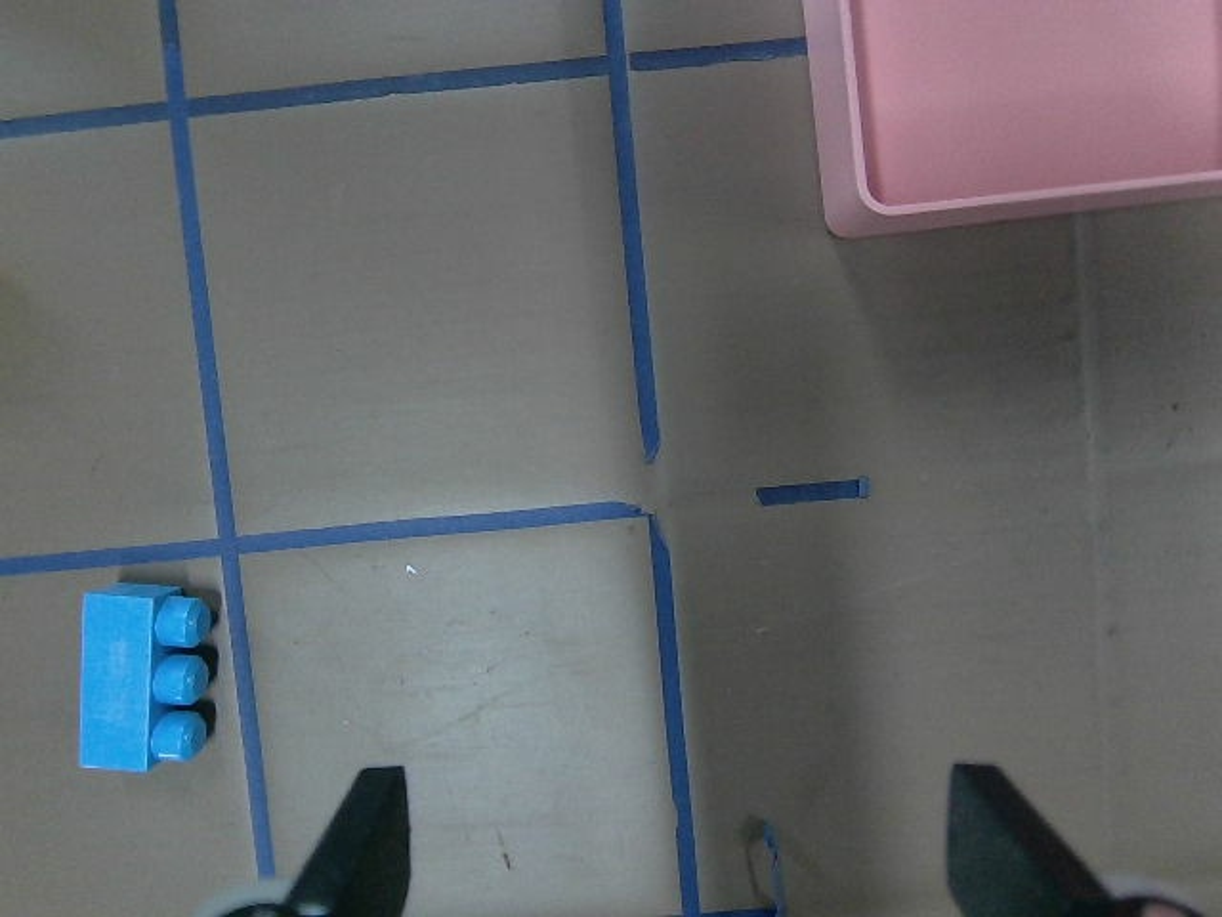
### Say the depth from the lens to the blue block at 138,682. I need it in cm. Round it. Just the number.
48

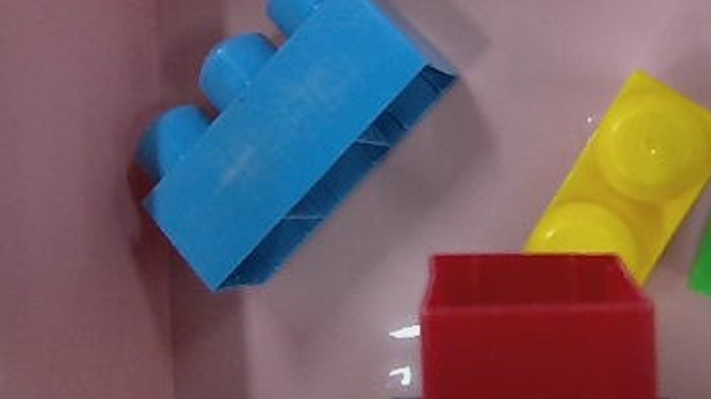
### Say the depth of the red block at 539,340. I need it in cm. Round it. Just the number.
14

